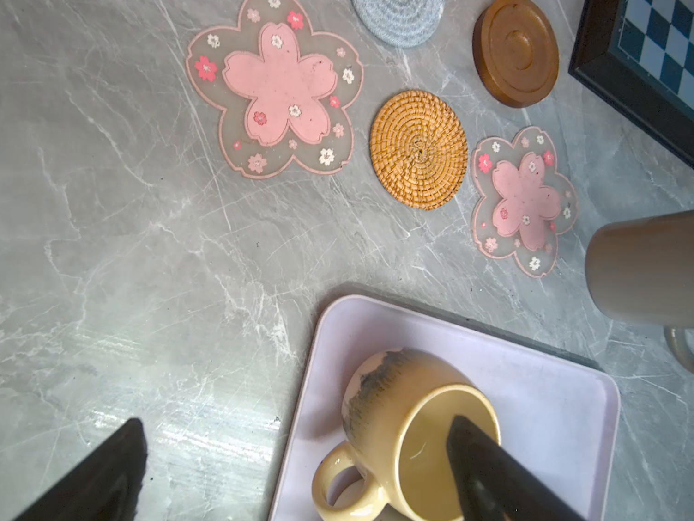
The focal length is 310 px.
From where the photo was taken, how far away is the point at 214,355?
23.4 centimetres

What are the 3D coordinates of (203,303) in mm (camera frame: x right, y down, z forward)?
(-114, 32, 231)

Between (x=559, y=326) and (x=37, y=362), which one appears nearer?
(x=37, y=362)

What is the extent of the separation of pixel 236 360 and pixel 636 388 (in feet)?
1.613

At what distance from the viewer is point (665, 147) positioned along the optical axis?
1.581 ft

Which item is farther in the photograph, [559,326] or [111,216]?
[559,326]

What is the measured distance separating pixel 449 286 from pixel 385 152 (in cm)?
13.9

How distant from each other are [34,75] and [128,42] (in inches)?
2.68

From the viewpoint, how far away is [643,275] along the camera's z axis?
0.261 m

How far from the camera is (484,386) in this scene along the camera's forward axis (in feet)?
1.125

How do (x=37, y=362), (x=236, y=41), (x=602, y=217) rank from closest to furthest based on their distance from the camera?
(x=37, y=362)
(x=236, y=41)
(x=602, y=217)

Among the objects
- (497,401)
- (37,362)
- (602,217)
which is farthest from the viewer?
(602,217)

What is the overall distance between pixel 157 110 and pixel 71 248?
11.5cm

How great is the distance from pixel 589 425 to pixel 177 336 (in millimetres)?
460

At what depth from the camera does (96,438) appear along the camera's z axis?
0.198m

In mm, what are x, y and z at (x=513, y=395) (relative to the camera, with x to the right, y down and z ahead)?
(171, 133, 359)

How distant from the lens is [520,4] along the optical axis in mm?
365

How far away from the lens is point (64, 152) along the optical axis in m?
0.193

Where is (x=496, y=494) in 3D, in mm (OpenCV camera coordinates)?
(34, 52, 80)

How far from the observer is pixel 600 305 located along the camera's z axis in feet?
0.963

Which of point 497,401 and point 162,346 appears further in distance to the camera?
point 497,401

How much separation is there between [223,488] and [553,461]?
1.164 ft

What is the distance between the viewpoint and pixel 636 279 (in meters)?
0.265
